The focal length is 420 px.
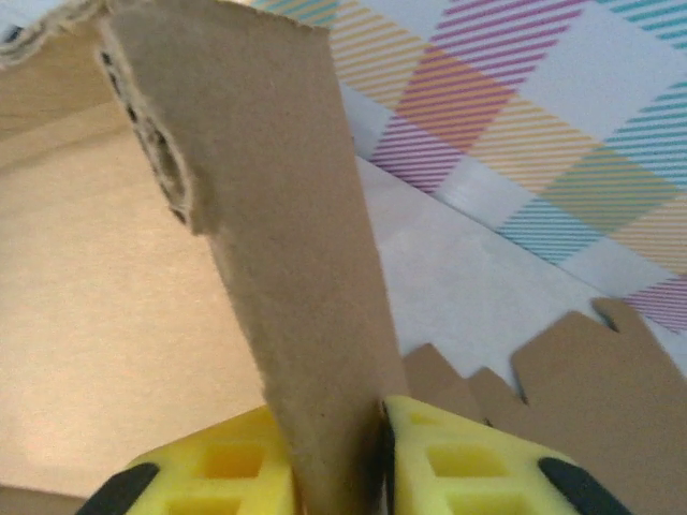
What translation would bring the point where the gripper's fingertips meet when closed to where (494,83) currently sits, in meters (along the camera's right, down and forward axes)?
(0.135, -0.190, 0.275)

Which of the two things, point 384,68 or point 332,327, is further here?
point 384,68

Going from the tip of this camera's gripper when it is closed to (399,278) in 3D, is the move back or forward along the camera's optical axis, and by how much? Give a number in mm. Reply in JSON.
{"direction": "forward", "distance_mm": 364}

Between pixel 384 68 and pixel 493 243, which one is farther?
pixel 493 243

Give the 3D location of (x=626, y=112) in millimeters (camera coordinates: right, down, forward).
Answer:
(233, -119, 338)

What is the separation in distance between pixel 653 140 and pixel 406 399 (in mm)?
381

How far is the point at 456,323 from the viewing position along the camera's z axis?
453mm

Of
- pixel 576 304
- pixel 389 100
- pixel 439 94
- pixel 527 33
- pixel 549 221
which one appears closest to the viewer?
pixel 527 33

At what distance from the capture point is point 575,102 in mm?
351

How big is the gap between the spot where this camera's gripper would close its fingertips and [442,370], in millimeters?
342

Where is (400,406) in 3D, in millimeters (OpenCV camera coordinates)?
(12, 29, 83)

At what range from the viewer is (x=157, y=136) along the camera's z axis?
0.049m

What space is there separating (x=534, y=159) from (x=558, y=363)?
223 millimetres

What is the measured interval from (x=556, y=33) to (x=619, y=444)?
40.8 cm

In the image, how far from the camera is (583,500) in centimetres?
5.4

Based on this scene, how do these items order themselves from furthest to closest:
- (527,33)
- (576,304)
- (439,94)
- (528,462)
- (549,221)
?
(576,304)
(549,221)
(439,94)
(527,33)
(528,462)

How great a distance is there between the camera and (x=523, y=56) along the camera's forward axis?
0.340 metres

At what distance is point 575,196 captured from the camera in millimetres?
425

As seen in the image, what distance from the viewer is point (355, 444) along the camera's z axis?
78mm

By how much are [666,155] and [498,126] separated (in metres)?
0.138

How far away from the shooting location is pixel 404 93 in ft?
1.370

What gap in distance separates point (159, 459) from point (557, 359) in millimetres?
485

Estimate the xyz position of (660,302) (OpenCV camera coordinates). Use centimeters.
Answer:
(37.7, 5.0, 48.9)

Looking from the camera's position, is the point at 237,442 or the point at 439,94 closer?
the point at 237,442

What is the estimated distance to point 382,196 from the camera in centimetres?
49.2

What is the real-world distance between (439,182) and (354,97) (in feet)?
0.453

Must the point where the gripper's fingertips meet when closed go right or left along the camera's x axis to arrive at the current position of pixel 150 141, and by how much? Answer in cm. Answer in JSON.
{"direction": "left", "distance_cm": 2.4}
